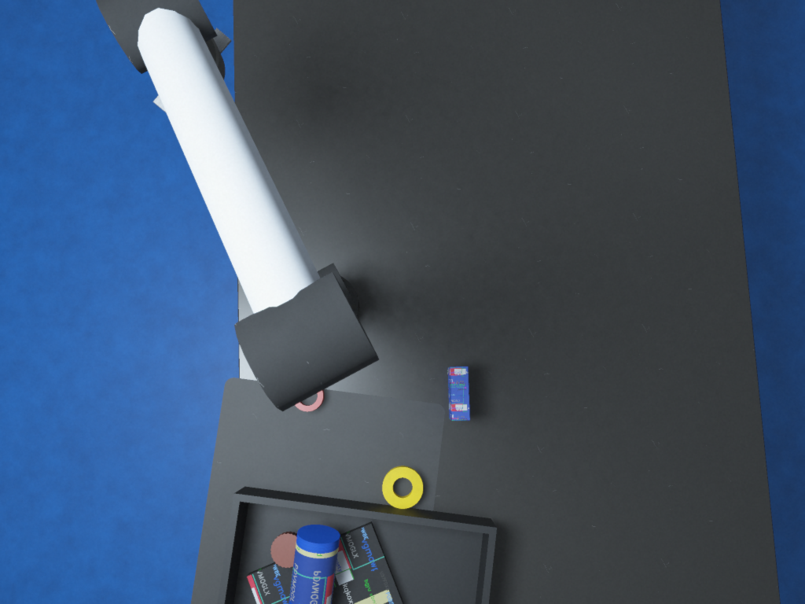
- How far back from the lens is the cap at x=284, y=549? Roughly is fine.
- About 1100 mm.
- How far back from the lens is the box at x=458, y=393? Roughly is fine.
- About 1097 mm.
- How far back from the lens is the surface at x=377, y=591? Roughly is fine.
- About 1109 mm.
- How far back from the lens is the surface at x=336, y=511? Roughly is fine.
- About 1072 mm.
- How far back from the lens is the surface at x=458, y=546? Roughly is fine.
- About 1135 mm.
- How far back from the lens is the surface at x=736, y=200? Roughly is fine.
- About 1203 mm.
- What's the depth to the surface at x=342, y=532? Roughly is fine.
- Estimated at 1138 mm.
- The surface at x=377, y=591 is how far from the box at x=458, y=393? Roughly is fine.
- The distance is about 334 mm.
